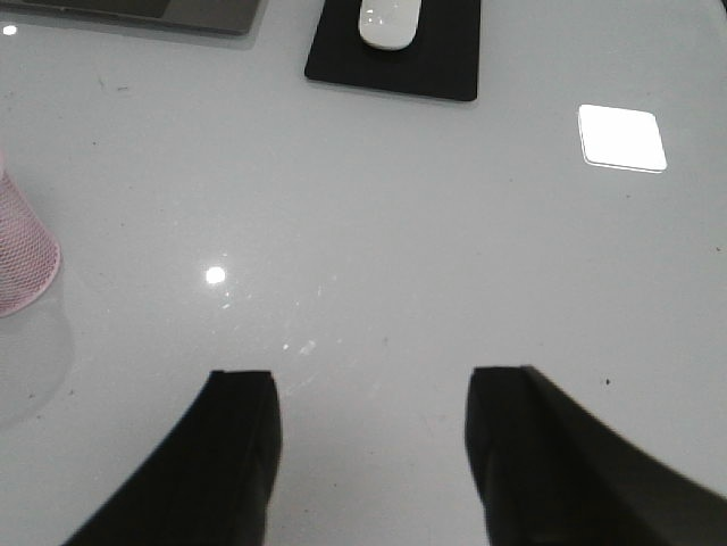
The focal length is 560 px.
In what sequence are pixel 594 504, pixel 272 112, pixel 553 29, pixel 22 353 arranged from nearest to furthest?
pixel 594 504
pixel 22 353
pixel 272 112
pixel 553 29

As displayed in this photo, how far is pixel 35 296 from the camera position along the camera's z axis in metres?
0.383

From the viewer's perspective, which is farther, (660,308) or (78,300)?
(660,308)

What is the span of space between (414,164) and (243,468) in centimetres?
41.4

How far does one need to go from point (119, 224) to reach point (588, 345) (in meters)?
0.351

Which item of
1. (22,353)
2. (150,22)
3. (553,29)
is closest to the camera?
(22,353)

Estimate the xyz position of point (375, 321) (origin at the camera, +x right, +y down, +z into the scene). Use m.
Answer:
(0.011, 0.043, 0.391)

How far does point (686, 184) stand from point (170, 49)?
482 mm

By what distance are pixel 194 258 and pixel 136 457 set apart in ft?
0.462

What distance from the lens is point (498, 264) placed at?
1.392 ft

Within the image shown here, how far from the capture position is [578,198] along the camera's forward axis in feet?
1.529

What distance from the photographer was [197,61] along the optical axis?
0.530m

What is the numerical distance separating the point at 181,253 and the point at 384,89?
245 mm

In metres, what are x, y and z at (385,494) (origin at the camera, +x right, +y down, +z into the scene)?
(0.015, 0.137, 0.330)

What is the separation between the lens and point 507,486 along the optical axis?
8.5cm

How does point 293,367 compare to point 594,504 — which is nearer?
point 594,504

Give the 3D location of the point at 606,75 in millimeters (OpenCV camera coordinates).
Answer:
(244, -182, 559)

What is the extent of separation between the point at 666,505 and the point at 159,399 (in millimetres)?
331

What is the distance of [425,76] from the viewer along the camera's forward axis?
0.537m

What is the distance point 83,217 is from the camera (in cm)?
42.4

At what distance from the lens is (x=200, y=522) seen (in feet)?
0.236

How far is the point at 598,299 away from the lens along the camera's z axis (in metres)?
0.413
